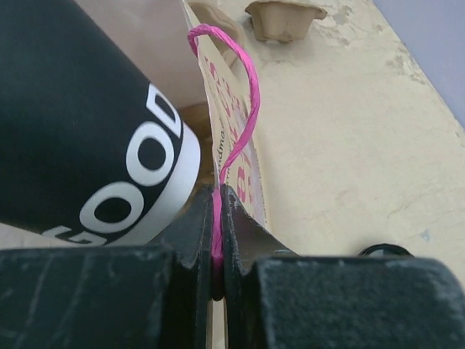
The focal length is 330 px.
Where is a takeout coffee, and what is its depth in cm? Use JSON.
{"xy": [67, 147], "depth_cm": 8.5}
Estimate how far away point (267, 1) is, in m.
0.445
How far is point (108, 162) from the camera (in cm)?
9.5
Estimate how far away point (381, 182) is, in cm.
48.7
